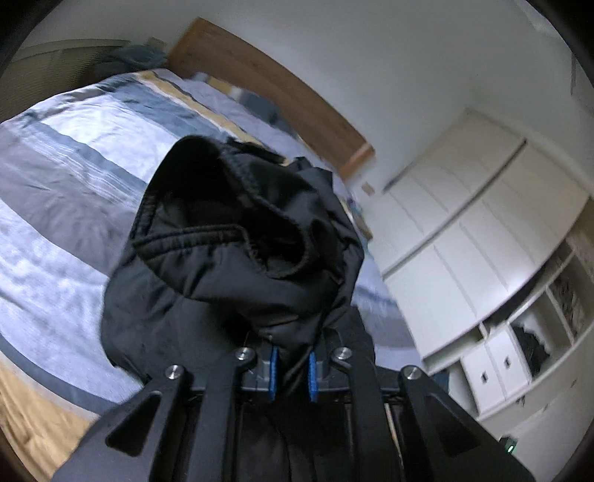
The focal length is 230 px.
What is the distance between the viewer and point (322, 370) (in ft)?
0.233

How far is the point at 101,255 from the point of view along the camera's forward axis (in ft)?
0.834

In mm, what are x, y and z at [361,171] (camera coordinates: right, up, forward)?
(642, 746, 2045)

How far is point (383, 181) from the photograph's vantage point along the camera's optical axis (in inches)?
85.42

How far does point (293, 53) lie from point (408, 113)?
1.158m

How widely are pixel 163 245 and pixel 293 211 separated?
54 mm

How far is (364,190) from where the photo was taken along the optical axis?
2.205 metres

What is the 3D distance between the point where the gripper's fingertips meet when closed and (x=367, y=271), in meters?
0.966

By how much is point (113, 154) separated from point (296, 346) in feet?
1.887

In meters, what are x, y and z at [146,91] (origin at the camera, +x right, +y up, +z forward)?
(-0.648, 0.687, 0.655)

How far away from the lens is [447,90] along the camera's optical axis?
1463 mm

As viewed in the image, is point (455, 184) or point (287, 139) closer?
point (287, 139)

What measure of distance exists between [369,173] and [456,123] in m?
1.233

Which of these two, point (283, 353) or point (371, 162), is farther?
point (371, 162)

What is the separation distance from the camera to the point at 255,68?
1.211 metres

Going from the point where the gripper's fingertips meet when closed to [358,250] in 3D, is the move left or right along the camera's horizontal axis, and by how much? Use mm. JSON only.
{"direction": "right", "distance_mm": 31}

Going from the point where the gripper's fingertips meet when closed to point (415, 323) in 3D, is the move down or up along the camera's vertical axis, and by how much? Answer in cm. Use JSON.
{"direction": "down", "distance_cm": 53.8}

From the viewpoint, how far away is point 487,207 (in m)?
1.312

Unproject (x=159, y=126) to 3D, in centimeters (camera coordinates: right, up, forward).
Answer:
(-44.8, 40.7, 58.0)

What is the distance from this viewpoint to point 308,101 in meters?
1.466

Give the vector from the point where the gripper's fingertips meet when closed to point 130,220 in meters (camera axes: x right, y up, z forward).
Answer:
(-0.298, 0.087, 0.203)

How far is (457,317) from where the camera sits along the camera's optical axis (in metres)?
1.265

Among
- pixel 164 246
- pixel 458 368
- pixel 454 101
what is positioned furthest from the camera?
pixel 454 101

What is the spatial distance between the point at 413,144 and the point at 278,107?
137.5 centimetres

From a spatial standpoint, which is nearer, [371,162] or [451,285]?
[451,285]

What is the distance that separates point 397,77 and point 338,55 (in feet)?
1.875

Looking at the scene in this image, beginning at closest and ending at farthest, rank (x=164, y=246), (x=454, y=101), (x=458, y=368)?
(x=164, y=246), (x=458, y=368), (x=454, y=101)
